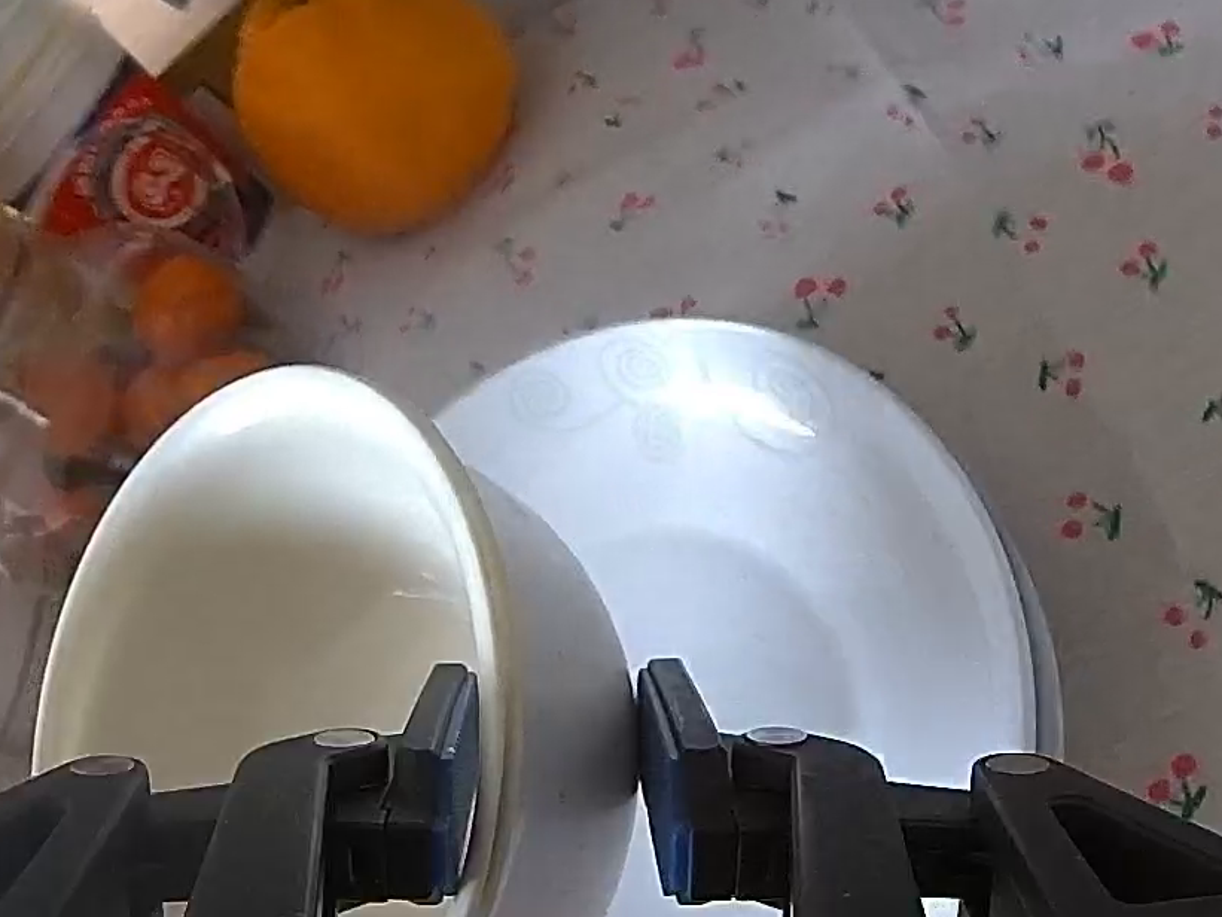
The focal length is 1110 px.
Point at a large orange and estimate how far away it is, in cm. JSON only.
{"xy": [372, 78], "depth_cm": 33.4}
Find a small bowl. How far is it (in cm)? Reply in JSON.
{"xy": [282, 575], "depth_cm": 17.6}
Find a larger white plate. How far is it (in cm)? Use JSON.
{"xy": [770, 527], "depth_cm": 21.6}
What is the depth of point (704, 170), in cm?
31.5
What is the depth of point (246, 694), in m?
0.18
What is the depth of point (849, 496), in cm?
19.8
